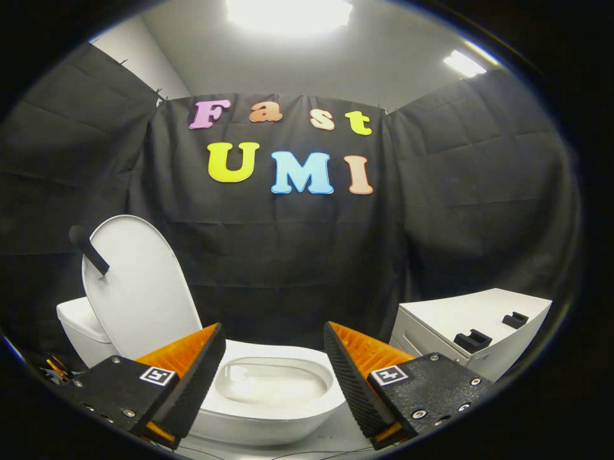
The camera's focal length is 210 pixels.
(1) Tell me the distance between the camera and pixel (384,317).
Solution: 118.7cm.
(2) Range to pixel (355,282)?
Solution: 121.0cm.
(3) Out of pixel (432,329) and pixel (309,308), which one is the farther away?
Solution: Pixel (309,308).
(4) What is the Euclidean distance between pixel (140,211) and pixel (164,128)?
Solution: 67.1cm.
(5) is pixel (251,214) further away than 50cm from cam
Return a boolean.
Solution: True
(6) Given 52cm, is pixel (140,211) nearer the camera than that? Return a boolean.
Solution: False
